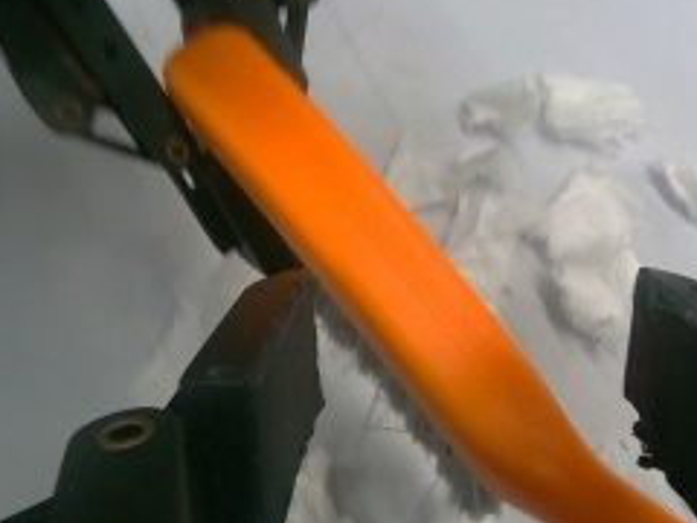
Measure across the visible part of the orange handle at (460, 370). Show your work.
Actual size ≈ 1.7 cm
Edge pixels: (422, 407), (504, 329)
Size in pixels = √((504 - 422)² + (407 - 329)²) = 113 px
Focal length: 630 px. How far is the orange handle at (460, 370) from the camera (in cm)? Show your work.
Depth = focal length × actual size / size in pixels = 630 × 1.7 / 113 = 9.5 cm
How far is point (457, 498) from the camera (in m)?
0.215
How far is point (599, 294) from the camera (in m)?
0.256
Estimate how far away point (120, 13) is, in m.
0.305
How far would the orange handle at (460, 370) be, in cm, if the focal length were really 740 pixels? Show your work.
Depth = focal length × actual size / size in pixels = 740 × 1.7 / 113 = 11.1 cm
